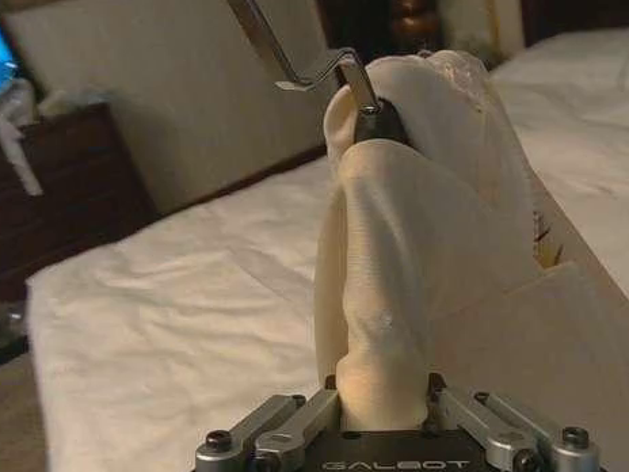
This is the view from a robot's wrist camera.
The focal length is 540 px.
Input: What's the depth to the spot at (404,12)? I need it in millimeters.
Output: I'd estimate 2556 millimeters.
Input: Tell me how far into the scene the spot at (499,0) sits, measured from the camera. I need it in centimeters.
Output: Close to 238.4 centimeters.
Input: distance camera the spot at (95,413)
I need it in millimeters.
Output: Roughly 834 millimeters from the viewpoint.
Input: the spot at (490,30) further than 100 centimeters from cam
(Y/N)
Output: Y
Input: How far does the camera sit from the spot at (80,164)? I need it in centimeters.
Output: Somewhere near 279.2 centimeters.
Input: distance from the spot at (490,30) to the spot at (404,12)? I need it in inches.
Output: Roughly 16.2 inches.
